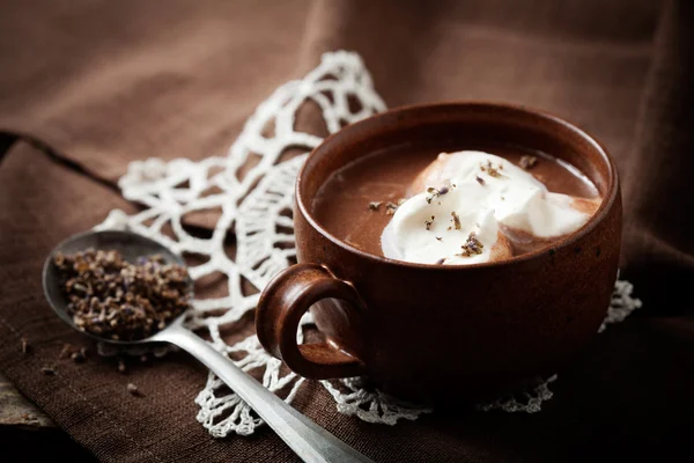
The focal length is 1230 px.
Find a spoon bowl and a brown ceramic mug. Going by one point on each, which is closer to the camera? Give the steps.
Spoon bowl: pixel (126, 251), depth ≈ 43.9 cm
Brown ceramic mug: pixel (443, 301), depth ≈ 33.4 cm
Comparison: 33.4 < 43.9
Answer: brown ceramic mug
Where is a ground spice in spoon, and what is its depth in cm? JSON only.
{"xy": [122, 293], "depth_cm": 40.9}
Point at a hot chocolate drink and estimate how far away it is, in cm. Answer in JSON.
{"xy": [453, 203], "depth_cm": 36.6}
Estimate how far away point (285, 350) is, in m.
0.34
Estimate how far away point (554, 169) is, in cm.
40.0
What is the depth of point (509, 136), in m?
0.41
